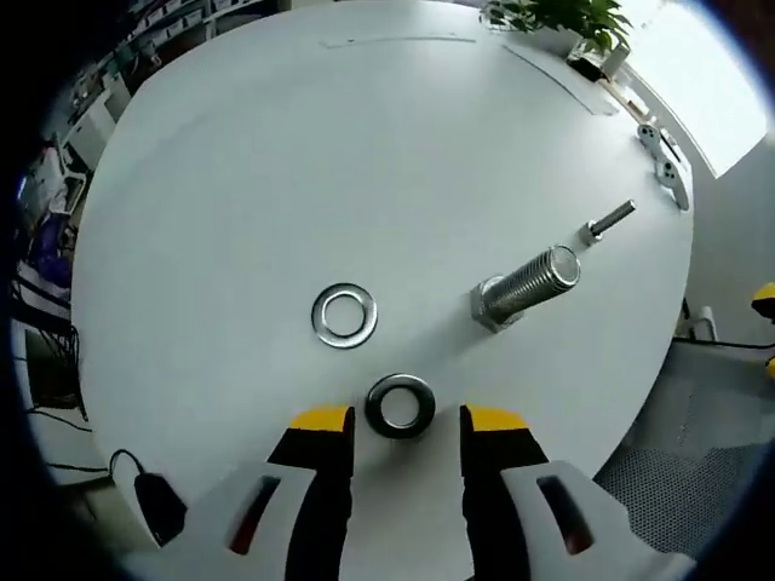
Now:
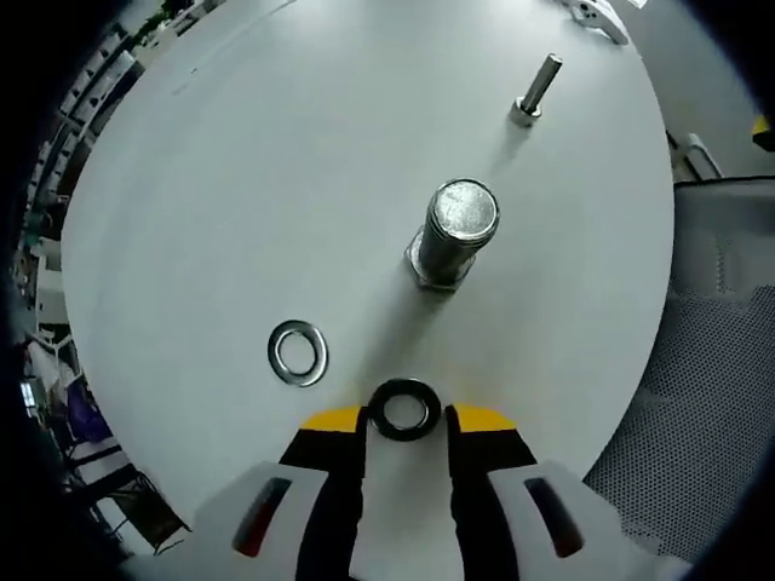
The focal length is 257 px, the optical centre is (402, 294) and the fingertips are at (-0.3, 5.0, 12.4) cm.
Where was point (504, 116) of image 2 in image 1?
[574, 230]
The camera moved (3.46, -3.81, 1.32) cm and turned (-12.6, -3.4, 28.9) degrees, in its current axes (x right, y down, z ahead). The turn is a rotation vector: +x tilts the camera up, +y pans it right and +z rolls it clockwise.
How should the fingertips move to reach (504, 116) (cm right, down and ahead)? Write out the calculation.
In image 1: (574, 230)
Lens distortion: large, but it has little effect on this depth
Corrected for the turn = (574, 230) rotated by (12.6, 3.4, -28.9) degrees = (543, 67)
Parallax in y = 67 - 116 = -49 px
Pixels from centre = 67 - 294 = -227 px
Depth = (focal length · move down - pixels from centre · move ahead) / parallax = (257 · (-3.81) - (-227) · 1.32) / (-49) = (-979.17 - (-299.64)) / (-49) = -679.53 / (-49) = 13.9 cm
Right of the camera ≈ 7.2 cm
Down from the camera ≈ -12.6 cm
From the fingertips = (right, down, depth) - fingertips = (7.2, -12.6, 13.9) - (-0.3, 5.0, 12.4) = (7.5, -17.6, 1.5) cm
Between the fingers? no
